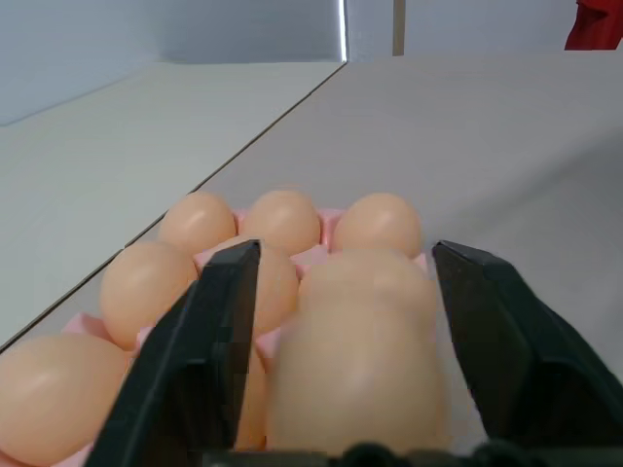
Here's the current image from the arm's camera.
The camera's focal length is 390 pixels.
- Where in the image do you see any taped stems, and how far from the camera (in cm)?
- I can't tell, because I don't see any taped stems.
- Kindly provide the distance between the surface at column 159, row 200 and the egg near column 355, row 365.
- 24.4 centimeters
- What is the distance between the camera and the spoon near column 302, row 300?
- The camera can't see the spoon from here.
